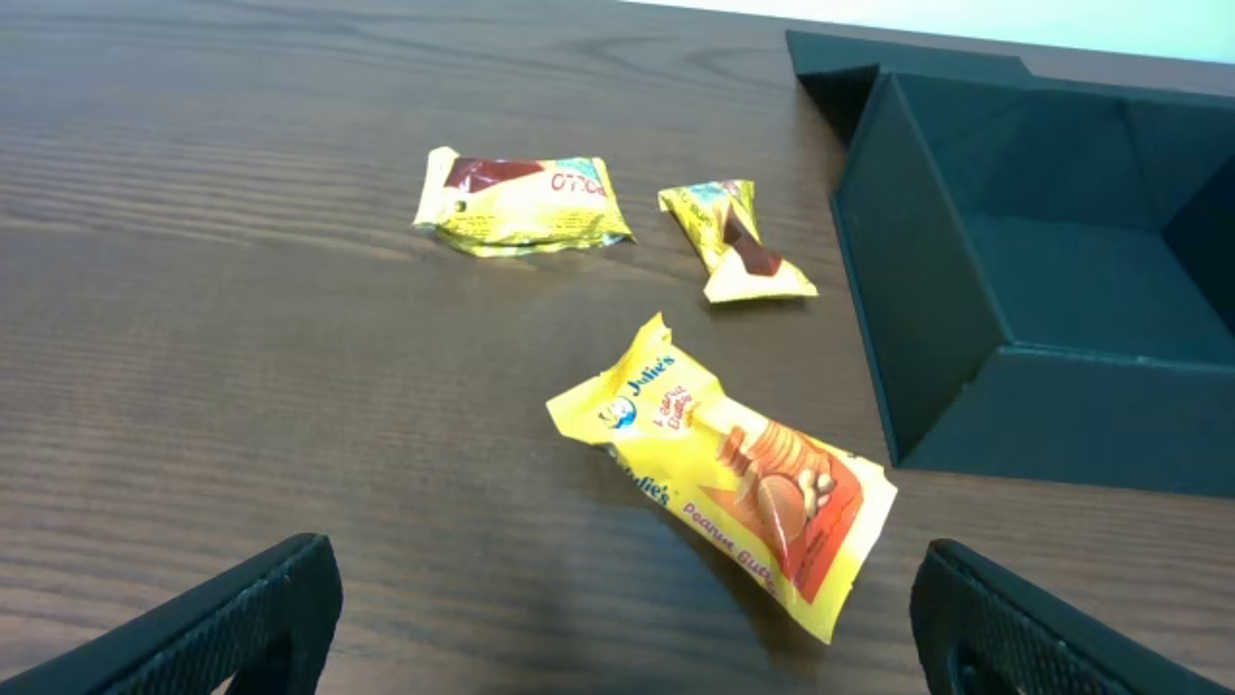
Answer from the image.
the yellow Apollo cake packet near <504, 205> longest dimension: 3.8 inches
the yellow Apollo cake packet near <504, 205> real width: 1.8 inches
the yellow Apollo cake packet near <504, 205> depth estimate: 11.8 inches
